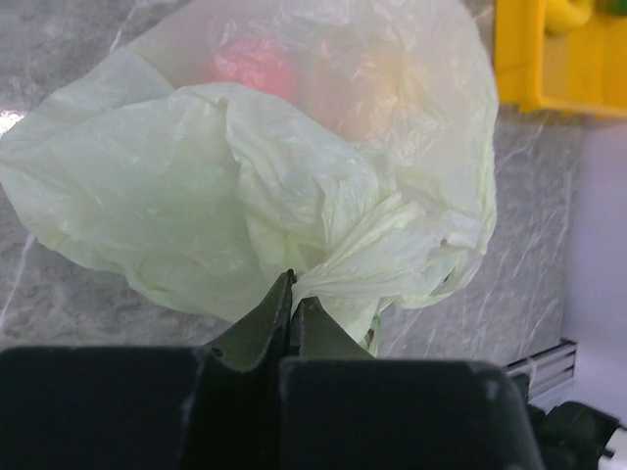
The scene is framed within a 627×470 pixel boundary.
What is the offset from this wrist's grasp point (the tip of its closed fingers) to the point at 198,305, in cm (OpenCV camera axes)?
(-6.4, 2.4, 8.5)

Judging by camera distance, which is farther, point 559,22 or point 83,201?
point 559,22

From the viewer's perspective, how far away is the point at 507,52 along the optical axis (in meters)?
0.456

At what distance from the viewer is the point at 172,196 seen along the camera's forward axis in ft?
0.700

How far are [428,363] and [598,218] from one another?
0.839m

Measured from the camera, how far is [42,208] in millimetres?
203

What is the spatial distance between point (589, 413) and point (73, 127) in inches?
24.08

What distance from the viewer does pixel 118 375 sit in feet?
0.106

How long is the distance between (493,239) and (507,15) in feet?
0.908

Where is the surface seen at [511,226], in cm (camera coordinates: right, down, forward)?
(28.5, -1.5, 54.4)

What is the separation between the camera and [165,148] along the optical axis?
20.9 cm

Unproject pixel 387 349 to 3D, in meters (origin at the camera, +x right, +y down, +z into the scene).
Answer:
(0.083, 0.123, 0.422)

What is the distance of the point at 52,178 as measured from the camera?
0.202m

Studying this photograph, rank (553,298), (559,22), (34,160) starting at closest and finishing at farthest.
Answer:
(34,160), (559,22), (553,298)

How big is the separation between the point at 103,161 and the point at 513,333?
599mm

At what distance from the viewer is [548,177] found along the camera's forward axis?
0.591 m

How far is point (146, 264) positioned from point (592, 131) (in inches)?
31.45

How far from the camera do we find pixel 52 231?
0.210m

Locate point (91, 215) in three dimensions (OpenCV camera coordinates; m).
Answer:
(-0.122, -0.012, 0.210)

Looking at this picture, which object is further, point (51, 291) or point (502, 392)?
point (51, 291)

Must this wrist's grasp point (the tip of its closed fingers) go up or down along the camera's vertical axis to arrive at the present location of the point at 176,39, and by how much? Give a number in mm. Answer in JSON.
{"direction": "up", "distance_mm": 149}

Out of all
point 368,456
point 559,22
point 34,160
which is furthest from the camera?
point 559,22

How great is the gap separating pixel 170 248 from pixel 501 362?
1.770 ft

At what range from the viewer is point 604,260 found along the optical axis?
2.259ft

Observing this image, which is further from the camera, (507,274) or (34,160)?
(507,274)

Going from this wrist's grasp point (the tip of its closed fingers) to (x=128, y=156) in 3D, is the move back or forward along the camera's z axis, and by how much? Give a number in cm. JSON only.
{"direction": "forward", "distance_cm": 5.9}

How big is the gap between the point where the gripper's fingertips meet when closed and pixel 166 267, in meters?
0.111
